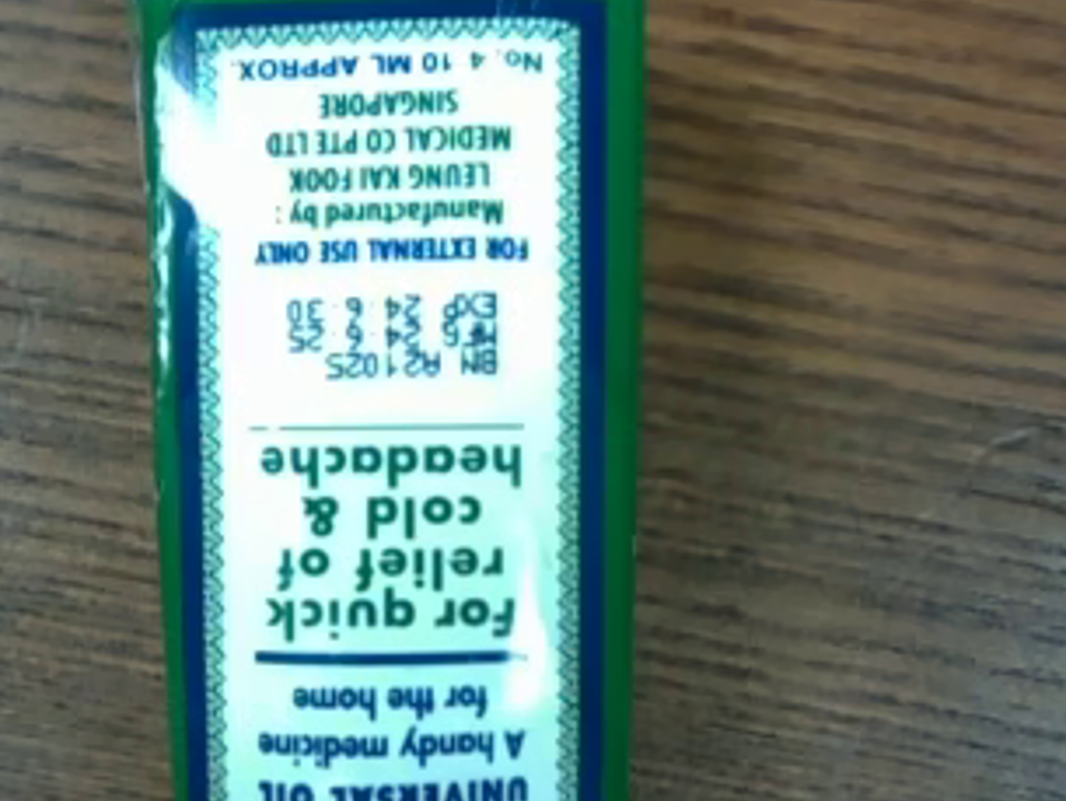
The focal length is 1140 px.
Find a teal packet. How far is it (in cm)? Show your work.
Position in the image: (393, 92)
Edge pixels: (162, 505), (634, 505)
Span in pixels = 634 - 162 = 472 px
Actual span ≈ 2.9 cm
Distance = focal length * actual span / span in pixels = 1140 * 2.9 / 472 = 7.0 cm
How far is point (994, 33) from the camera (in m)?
0.097
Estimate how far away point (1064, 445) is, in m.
0.097
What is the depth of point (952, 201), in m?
0.097
